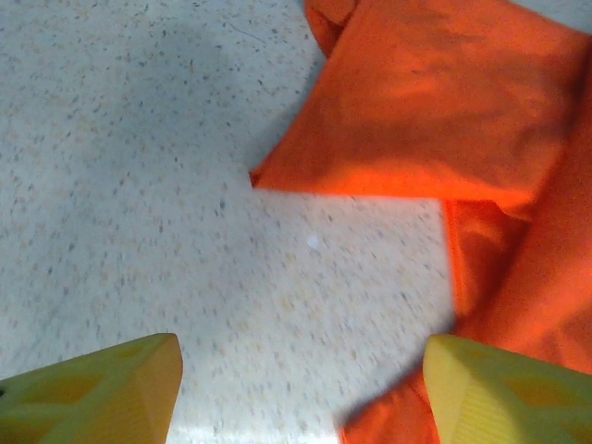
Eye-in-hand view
- Find the depth of the orange cloth @ (434, 111). In cm, please. Round it. Don't use digits.
- twenty-five centimetres
- How far off is pixel (479, 140) from whoever took this picture? In cm, please. Round it. Don't use digits.
- twenty-four centimetres
- camera distance: pixel (444, 387) less than pixel (337, 388)?
- yes
- How far away does pixel (168, 78) sit from the point where this was shot? In cm, please. Round it. Don't use digits.
- twenty-three centimetres
- how far away is pixel (163, 234) from the camera in this shot
In cm, please. Round it. Don't use digits.
- twenty-three centimetres
- What distance separates pixel (134, 36) from the camera? In cm, please. Round it. Don't use digits.
- twenty-three centimetres
- How far from the camera would you say pixel (199, 351) is? In cm, please. Round it. Don't use digits.
- twenty-three centimetres
